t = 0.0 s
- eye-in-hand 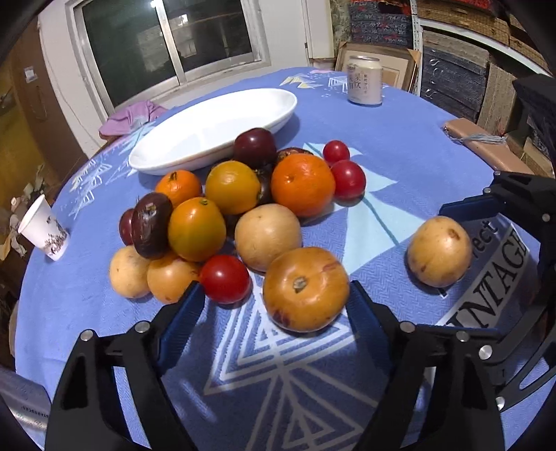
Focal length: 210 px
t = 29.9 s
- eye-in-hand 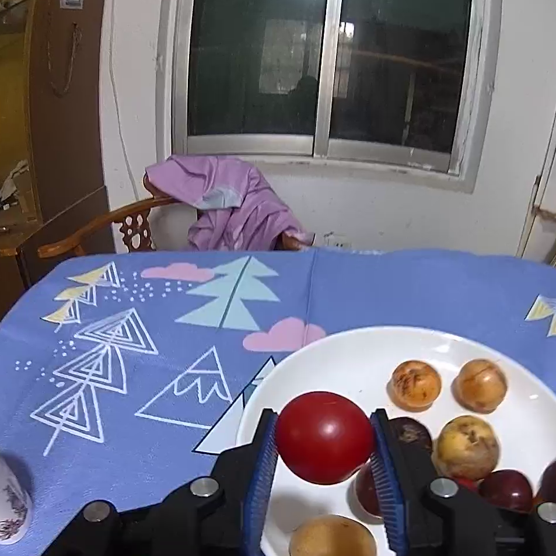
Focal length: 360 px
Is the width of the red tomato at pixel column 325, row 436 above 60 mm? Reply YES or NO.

NO.

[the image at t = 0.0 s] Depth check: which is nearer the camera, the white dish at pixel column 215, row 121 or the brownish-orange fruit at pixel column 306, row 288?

brownish-orange fruit

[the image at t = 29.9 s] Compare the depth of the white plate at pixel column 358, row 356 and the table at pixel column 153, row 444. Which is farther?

white plate

